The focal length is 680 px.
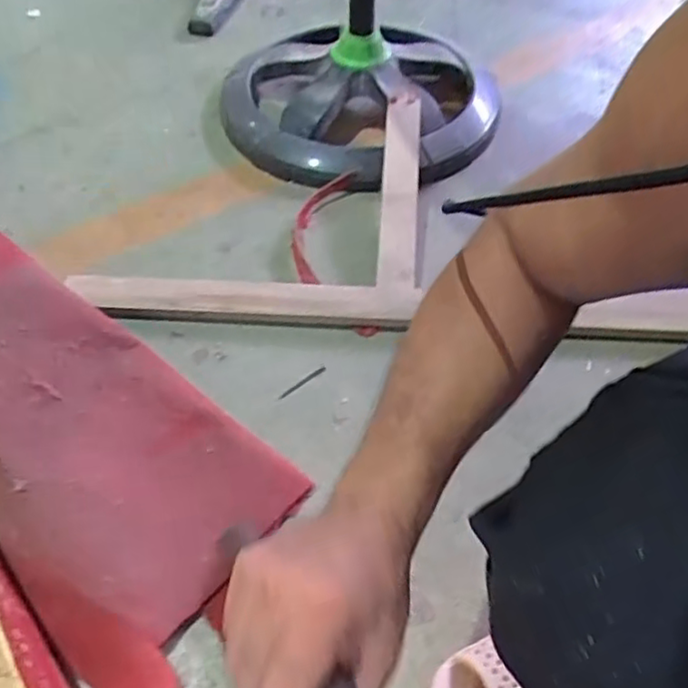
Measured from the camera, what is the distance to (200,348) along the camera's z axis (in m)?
0.85

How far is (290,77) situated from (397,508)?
0.98m

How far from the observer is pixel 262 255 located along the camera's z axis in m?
0.98

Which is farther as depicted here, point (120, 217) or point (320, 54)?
point (320, 54)

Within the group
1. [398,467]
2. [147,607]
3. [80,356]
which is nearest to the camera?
[398,467]

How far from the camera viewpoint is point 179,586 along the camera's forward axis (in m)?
0.64

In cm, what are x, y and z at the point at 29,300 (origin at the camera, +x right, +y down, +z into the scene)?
(-32.6, -4.5, 70.0)

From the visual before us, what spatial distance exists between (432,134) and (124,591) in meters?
0.78

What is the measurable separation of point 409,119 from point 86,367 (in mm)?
608

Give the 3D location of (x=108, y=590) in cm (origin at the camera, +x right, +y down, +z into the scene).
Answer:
(-21.4, 22.4, 61.5)

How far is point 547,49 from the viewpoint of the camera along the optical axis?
139.3 cm

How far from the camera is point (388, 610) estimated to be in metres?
0.34

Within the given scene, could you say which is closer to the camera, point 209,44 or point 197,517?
point 197,517

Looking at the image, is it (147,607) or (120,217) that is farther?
(120,217)

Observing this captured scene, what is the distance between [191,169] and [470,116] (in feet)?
1.57

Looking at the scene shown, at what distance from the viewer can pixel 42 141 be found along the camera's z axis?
113.6cm

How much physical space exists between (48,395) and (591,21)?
1327mm

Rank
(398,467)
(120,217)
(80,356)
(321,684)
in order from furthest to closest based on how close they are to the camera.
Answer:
(120,217) → (80,356) → (398,467) → (321,684)

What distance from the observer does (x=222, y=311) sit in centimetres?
87.1

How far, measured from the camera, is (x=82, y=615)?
0.60 m

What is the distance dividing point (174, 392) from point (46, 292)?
0.17m

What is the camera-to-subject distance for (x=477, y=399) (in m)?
0.41

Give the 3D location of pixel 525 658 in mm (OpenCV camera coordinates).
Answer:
(72, 124, 267)
